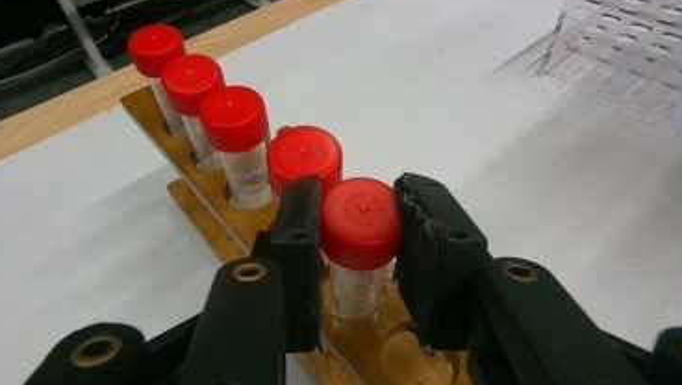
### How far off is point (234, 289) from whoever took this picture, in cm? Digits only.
6.4

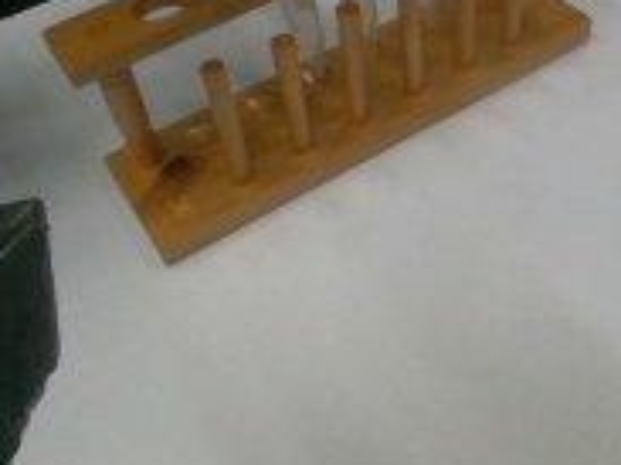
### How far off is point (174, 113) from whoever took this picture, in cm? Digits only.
38.2

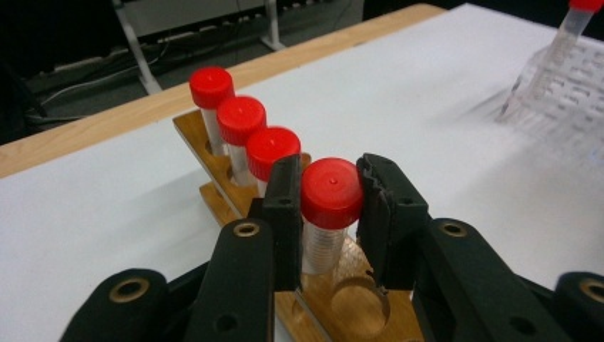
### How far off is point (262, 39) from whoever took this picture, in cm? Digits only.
191.1

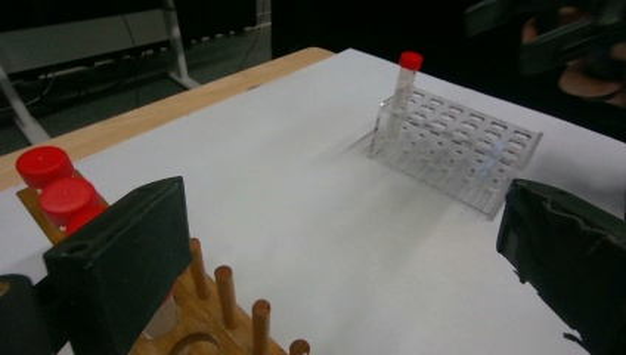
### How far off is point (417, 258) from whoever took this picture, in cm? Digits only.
28.9

